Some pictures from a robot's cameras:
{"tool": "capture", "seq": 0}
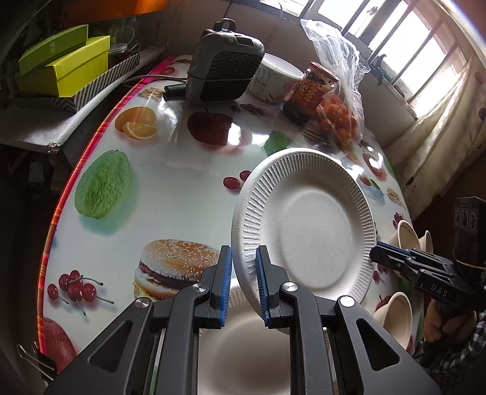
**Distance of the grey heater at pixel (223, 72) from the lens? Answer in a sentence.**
The photo places the grey heater at pixel (223, 72) at a depth of 22.6 centimetres.

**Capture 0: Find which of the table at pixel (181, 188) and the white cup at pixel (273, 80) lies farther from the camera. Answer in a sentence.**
Seen from the camera, of the table at pixel (181, 188) and the white cup at pixel (273, 80) the further one is the white cup.

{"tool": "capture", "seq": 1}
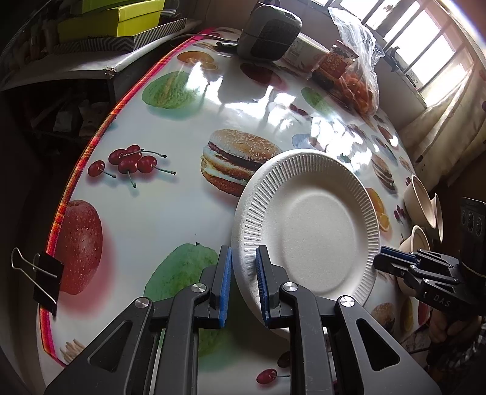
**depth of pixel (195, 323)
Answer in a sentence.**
The z-distance from the camera to pixel (195, 323) is 6.5 centimetres.

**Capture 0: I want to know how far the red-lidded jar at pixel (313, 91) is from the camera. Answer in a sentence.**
The camera is separated from the red-lidded jar at pixel (313, 91) by 29.1 centimetres.

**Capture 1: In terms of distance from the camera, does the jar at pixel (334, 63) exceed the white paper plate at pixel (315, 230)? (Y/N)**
Y

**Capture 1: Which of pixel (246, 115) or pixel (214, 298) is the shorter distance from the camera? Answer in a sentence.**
The nearer to the camera, of pixel (246, 115) and pixel (214, 298), is pixel (214, 298).

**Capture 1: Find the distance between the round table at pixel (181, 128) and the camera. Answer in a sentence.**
The z-distance from the camera to the round table at pixel (181, 128) is 17.7 centimetres.

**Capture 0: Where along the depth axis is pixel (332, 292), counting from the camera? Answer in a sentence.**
The photo places pixel (332, 292) at a depth of 14.7 centimetres.

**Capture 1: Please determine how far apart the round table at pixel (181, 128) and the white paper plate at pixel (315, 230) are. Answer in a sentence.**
The segment joining the round table at pixel (181, 128) and the white paper plate at pixel (315, 230) has a length of 16.7 centimetres.

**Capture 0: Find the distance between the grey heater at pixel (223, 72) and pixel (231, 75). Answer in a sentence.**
Between the grey heater at pixel (223, 72) and pixel (231, 75), the distance is 1.8 centimetres.

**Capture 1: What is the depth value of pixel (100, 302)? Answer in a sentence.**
Seen from the camera, pixel (100, 302) lies at a depth of 9.7 centimetres.

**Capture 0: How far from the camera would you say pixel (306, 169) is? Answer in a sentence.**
Pixel (306, 169) is at a depth of 16.6 centimetres.

